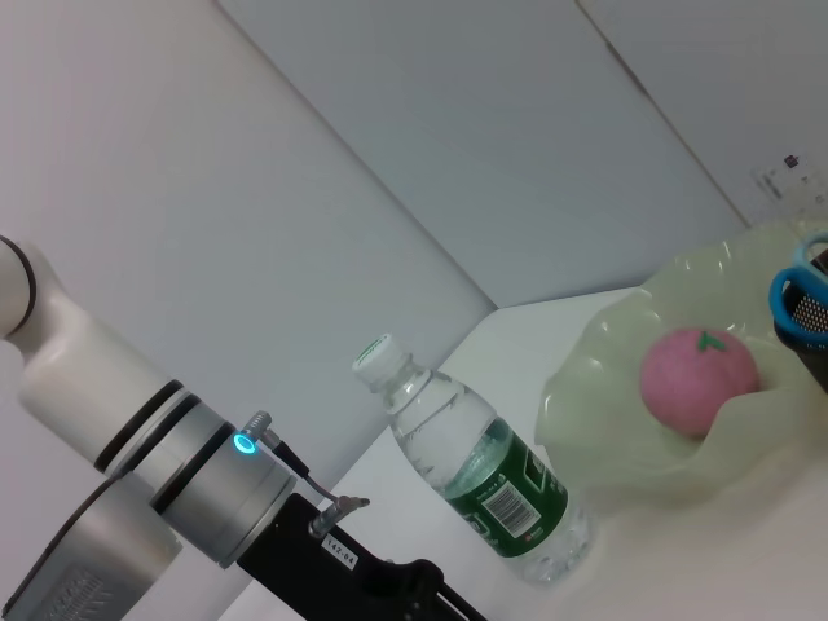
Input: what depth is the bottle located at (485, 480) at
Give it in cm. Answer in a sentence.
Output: The bottle located at (485, 480) appears at a camera distance of 45.2 centimetres.
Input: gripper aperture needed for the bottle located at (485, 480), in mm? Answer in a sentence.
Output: From the image, the width of the bottle located at (485, 480) is estimated at 58 millimetres.
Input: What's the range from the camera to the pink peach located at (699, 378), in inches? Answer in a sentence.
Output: The depth of the pink peach located at (699, 378) is 17.6 inches.
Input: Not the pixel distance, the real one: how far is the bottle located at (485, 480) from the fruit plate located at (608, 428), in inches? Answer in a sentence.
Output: A string stretched from the bottle located at (485, 480) to the fruit plate located at (608, 428) would measure 4.5 inches.
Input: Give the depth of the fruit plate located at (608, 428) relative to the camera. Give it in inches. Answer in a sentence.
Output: The range from the camera to the fruit plate located at (608, 428) is 20.7 inches.
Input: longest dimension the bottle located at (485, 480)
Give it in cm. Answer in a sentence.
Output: A ruler laid along the bottle located at (485, 480) would read about 18.0 centimetres.
